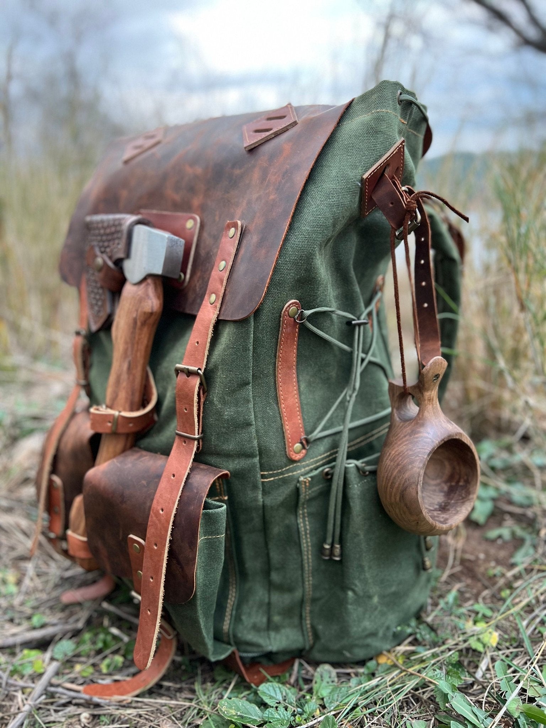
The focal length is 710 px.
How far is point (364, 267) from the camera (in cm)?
63.4
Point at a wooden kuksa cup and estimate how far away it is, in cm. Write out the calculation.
Pixel: (425, 460)
Edges: (427, 364), (432, 534)
Apparent size = √((432 − 427)² + (534 − 364)²) = 170 px
Actual size ≈ 14.1 cm
Distance = focal length × actual size / apparent size = 710 × 14.1 / 170 = 58.9 cm
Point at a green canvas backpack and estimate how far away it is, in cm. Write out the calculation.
Pixel: (261, 383)
Edges: (234, 662), (269, 112)
Apparent size = √((269 − 234)² + (662 − 112)²) = 551 px
Actual size ≈ 46.7 cm
Distance = focal length × actual size / apparent size = 710 × 46.7 / 551 = 60.2 cm
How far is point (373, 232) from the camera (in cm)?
60.9
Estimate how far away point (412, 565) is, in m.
0.651
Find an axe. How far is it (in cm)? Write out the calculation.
Pixel: (128, 325)
Edges: (90, 567), (140, 218)
Apparent size = √((140 − 90)² + (567 − 218)²) = 353 px
Actual size ≈ 31.3 cm
Distance = focal length × actual size / apparent size = 710 × 31.3 / 353 = 63.0 cm
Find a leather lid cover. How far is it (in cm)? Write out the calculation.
Pixel: (211, 196)
Edges: (65, 241), (346, 106)
Apparent size = √((346 − 65)² + (241 − 106)²) = 312 px
Actual size ≈ 26.7 cm
Distance = focal length × actual size / apparent size = 710 × 26.7 / 312 = 60.8 cm
